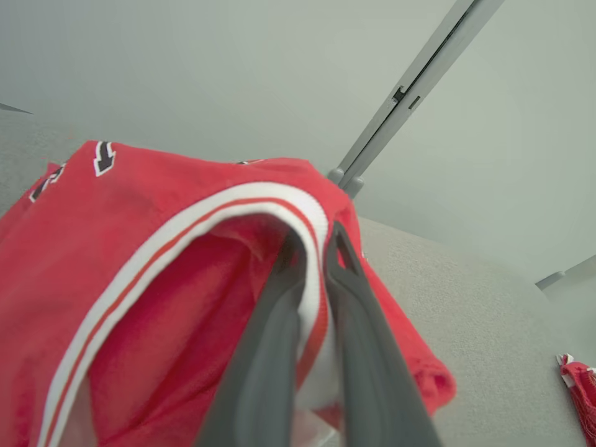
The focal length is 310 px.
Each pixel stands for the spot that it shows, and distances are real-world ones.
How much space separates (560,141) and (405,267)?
0.643 metres

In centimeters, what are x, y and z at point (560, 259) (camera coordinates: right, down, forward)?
(98.6, 13.8, 108.0)

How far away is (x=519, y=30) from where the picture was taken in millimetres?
562

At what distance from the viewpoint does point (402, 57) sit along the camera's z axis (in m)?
0.606

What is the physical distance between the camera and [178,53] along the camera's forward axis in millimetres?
598

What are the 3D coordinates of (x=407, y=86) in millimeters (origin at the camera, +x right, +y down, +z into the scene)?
(245, -307, 656)

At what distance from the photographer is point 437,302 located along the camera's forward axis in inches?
17.58

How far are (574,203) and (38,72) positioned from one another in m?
1.451

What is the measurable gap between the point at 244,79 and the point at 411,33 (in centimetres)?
35.2

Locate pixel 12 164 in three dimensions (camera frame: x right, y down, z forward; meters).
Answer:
(-0.289, -0.060, 0.300)

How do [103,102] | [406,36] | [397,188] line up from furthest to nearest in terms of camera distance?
[397,188], [103,102], [406,36]

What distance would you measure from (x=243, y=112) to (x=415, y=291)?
0.531 m

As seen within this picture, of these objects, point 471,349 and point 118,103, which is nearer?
point 471,349

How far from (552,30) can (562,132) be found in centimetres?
27.5

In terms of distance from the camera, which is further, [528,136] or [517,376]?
[528,136]

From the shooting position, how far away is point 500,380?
40.3 cm

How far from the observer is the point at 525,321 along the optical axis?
531 mm

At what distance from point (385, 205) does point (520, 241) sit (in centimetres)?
53.3

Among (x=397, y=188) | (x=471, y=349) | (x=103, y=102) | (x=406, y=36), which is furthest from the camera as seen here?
(x=397, y=188)

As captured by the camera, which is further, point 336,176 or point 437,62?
point 336,176

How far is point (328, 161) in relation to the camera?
79.9 centimetres

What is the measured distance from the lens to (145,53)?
596 mm

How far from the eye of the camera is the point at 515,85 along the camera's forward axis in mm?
643
